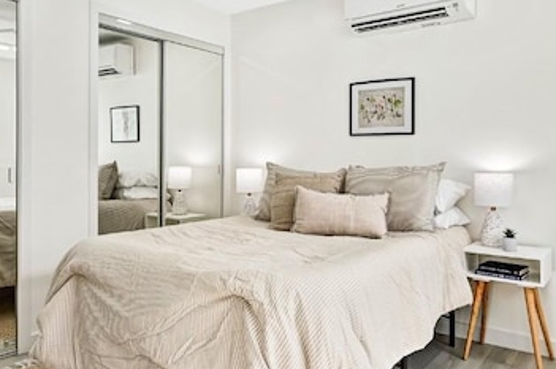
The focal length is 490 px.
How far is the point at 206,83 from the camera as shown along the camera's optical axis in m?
4.24

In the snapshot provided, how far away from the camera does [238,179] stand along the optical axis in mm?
4059

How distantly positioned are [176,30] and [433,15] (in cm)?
199

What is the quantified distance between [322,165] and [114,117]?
1.60 m

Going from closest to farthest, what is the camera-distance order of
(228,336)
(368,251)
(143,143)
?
(228,336), (368,251), (143,143)

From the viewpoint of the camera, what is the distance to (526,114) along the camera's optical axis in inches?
116

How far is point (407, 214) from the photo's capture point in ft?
9.27

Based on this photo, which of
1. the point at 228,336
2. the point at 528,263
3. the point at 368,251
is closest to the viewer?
the point at 228,336

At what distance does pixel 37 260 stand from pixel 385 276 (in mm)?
2162

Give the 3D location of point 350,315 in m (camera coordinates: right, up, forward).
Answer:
(0.26, -0.47, 1.78)

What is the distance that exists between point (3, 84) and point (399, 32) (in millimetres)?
2585

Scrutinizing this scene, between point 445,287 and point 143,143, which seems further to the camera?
point 143,143

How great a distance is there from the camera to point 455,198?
3094mm

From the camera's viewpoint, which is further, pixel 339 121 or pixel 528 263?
pixel 339 121

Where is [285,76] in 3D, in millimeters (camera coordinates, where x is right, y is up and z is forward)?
(68, 908, 4079)

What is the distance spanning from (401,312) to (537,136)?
1.56 metres

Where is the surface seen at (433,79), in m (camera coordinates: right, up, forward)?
(1.06, 0.72, 3.32)

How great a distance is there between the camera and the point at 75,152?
322 cm

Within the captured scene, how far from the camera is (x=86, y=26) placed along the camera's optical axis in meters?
3.27

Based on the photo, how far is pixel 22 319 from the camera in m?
3.00

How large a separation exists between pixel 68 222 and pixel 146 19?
5.28 feet

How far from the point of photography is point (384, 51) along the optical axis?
3.52 meters

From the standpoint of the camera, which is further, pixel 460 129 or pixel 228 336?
pixel 460 129
